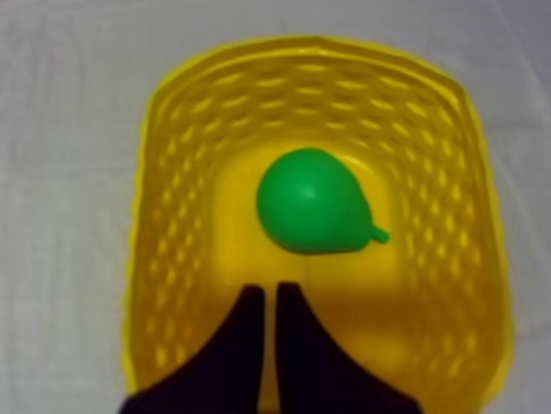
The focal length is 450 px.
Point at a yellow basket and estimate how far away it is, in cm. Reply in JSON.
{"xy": [146, 210], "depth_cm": 20.6}
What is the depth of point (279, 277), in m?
0.292
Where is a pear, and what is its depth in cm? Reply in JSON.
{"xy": [311, 201], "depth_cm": 24.9}
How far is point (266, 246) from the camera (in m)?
0.299
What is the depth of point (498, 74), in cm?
37.6
